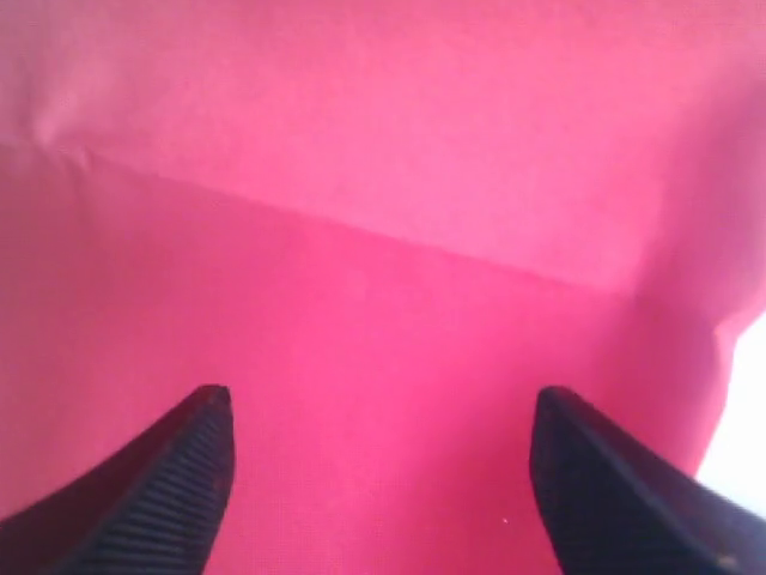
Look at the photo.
remaining stroke from the jaw tips to the red cloth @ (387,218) - 6.9 centimetres
EE vertical move in image to aim at the red cloth - Up
